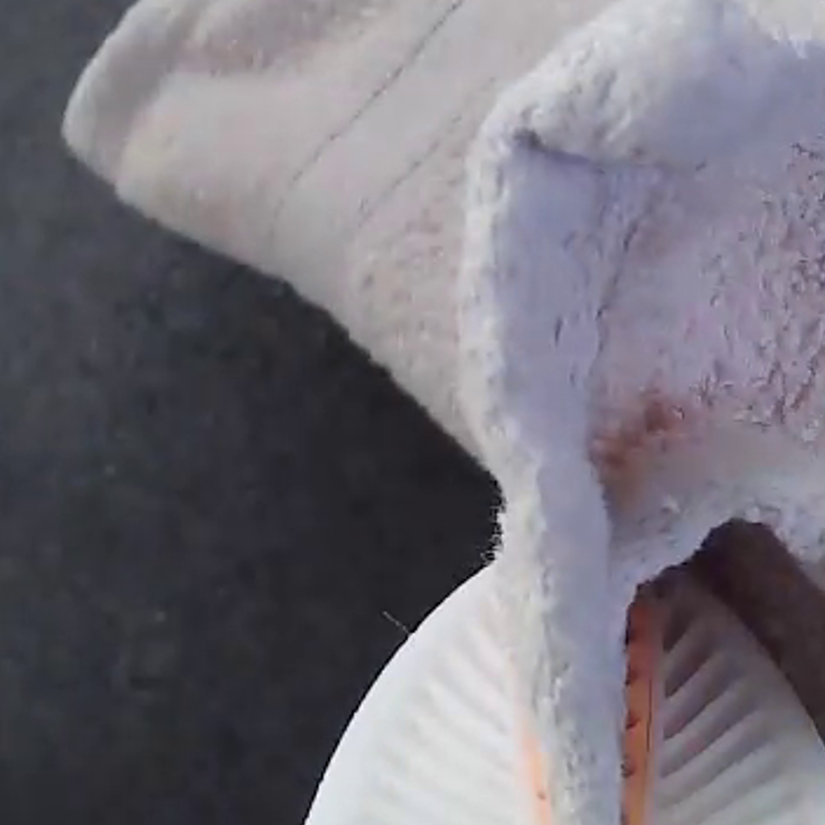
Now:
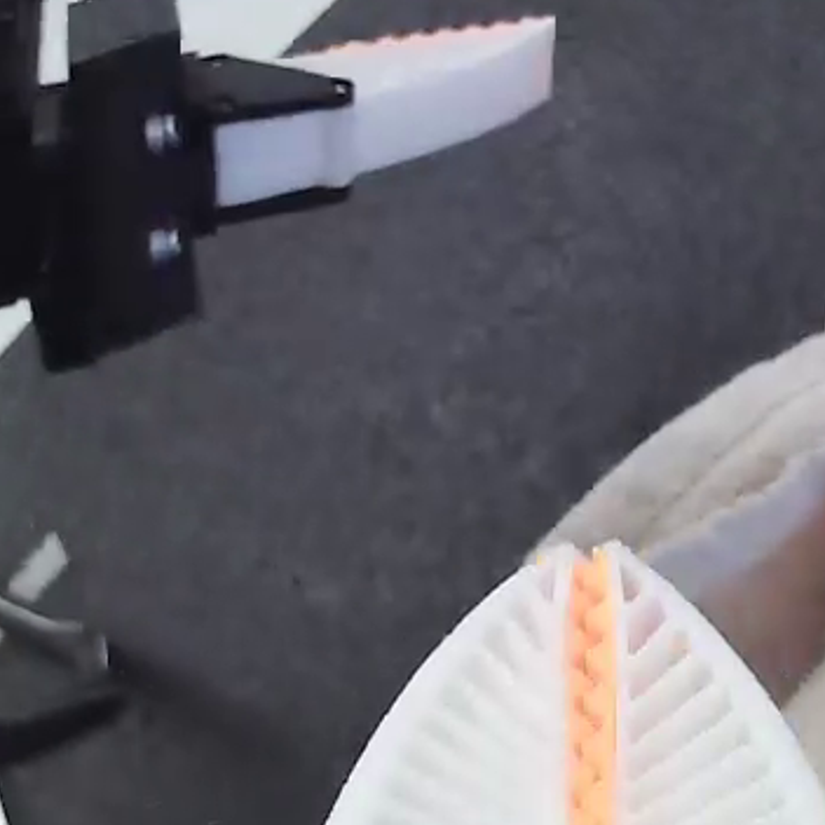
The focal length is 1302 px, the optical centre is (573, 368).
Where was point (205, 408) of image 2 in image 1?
out of view
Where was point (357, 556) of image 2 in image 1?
out of view
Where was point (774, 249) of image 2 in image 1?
out of view
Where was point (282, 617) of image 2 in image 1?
out of view
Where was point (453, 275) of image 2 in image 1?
out of view
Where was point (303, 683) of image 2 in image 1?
out of view
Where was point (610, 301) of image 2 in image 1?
out of view
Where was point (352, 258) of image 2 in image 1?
out of view
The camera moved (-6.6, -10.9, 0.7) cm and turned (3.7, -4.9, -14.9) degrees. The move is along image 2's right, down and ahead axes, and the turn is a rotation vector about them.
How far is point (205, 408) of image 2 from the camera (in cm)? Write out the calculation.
Same point in image 1: out of view, so can't triangulate
Depth ≈ 39.8 cm
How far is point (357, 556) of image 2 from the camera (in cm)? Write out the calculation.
Same point in image 1: out of view, so can't triangulate
Depth ≈ 34.4 cm
